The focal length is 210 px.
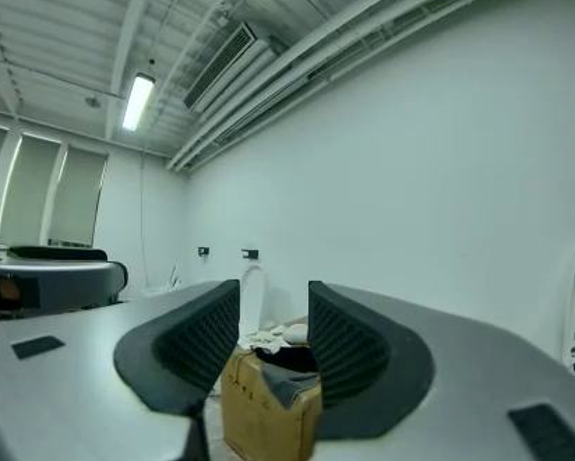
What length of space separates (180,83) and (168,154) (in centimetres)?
178.5

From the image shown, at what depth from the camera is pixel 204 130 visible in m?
2.241

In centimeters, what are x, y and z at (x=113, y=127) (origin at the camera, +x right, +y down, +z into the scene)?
(-270.5, -145.6, 238.6)

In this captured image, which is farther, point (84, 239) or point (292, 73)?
point (84, 239)

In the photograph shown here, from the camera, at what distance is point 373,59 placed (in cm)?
123.9

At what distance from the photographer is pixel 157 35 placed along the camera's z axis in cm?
110.9

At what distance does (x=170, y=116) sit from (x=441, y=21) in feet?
10.357

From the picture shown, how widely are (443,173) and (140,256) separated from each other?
392.2 centimetres

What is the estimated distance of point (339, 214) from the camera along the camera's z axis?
4.886ft

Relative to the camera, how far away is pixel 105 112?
2031mm

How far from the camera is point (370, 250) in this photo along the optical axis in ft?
4.368

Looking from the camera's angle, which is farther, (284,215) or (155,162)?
(155,162)

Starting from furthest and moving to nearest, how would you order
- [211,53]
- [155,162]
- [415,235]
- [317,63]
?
[155,162], [211,53], [317,63], [415,235]

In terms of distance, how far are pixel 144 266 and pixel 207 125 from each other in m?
2.516

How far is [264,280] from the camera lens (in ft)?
5.754

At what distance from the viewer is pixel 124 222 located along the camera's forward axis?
290.5 cm

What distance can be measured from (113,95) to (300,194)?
2.283 m

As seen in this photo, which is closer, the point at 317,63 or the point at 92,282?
the point at 92,282

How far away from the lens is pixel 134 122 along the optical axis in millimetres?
1920

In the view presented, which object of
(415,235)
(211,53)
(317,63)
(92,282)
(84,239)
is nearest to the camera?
(92,282)

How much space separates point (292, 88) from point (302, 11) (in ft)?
2.301

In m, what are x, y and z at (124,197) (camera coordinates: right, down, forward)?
(-2.676, -0.424, 2.906)

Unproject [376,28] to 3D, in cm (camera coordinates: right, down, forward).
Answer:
(64.1, -130.4, 96.1)
